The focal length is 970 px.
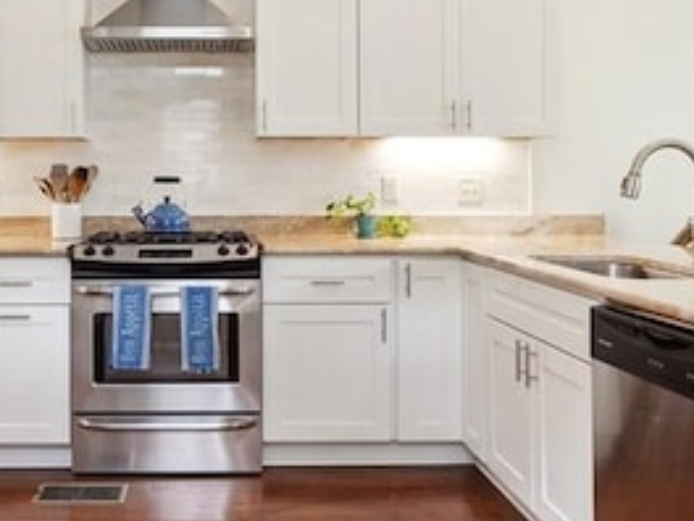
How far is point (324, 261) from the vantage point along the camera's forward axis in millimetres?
3942

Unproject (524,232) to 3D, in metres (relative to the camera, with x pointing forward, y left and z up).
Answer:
(4.67, -0.81, 0.14)

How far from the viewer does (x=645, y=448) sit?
7.79 feet

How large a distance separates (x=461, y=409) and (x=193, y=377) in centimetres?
108

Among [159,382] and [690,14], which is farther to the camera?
[690,14]

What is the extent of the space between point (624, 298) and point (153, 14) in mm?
2519

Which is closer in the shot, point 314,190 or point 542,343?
point 542,343

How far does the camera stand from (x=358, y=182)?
4.59m

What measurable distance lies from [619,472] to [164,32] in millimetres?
2496

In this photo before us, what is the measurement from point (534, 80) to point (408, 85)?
0.55m

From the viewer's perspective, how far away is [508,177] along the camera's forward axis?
4690mm

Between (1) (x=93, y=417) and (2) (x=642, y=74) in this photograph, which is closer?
(1) (x=93, y=417)

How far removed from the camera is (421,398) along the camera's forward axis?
4044 mm

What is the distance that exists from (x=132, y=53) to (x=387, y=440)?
2058 millimetres

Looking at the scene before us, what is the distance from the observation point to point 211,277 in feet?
12.6

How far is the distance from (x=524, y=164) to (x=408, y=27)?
3.05 ft

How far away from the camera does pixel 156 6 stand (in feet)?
13.6

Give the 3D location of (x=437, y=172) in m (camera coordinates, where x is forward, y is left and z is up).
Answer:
(4.64, -0.42, 0.42)

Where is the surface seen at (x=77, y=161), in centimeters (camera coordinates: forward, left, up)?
(439, 125, 46)

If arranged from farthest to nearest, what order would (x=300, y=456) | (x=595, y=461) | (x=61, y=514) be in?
(x=300, y=456), (x=61, y=514), (x=595, y=461)

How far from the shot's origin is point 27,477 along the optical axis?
378 centimetres

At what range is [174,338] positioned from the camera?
12.6ft

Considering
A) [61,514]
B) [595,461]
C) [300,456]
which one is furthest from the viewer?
[300,456]
